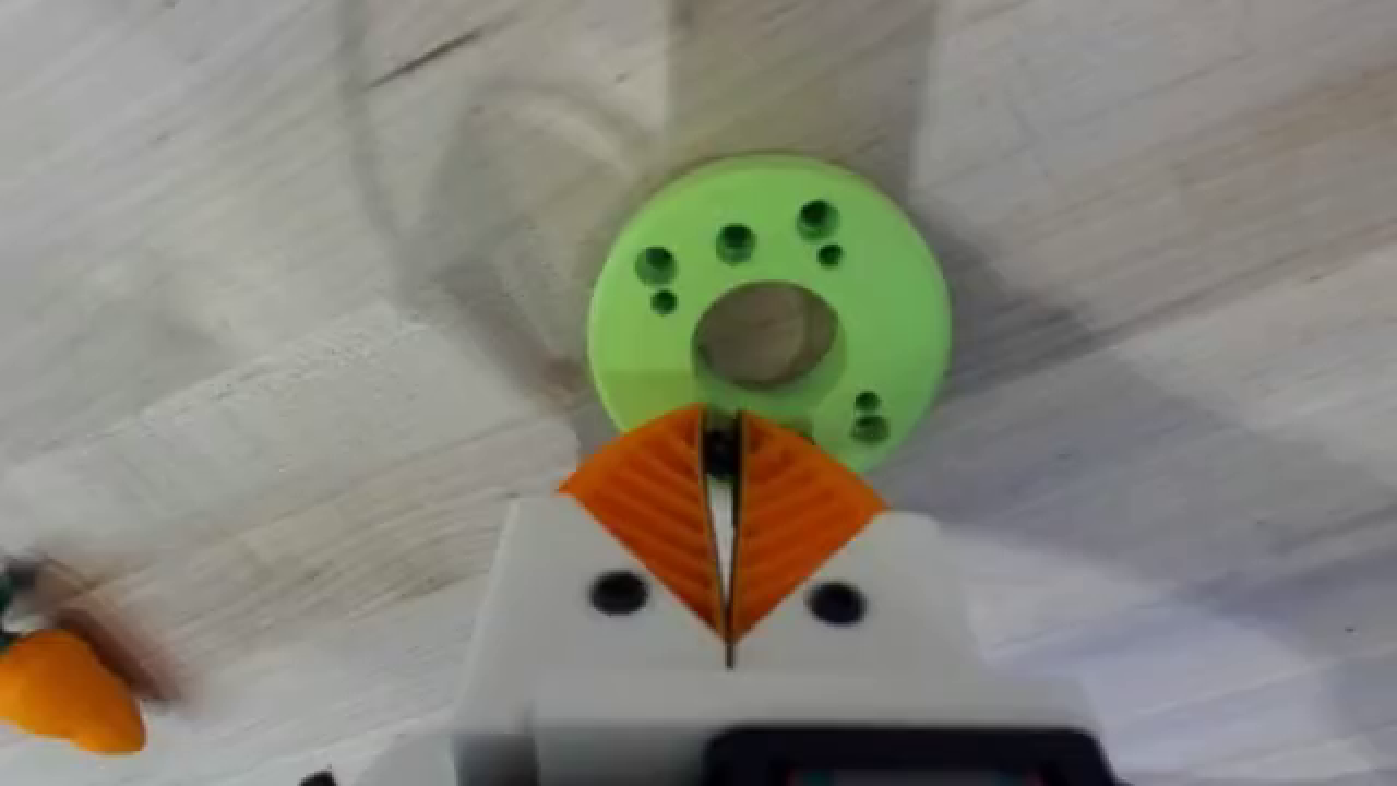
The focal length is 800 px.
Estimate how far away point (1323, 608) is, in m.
0.25
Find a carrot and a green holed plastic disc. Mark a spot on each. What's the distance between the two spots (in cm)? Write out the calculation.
Carrot: at (66, 699), depth ~ 25.3 cm
Green holed plastic disc: at (769, 219), depth ~ 17.7 cm
Gap across the image ~ 25.7 cm
Depth gap = 25.3 - 17.7 = 7.6 cm
Distance = sqrt(gap across the image**2 + depth gap**2) = sqrt(25.7**2 + 7.6**2) = 26.8 cm
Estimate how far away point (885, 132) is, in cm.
18.7
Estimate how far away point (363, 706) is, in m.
0.28
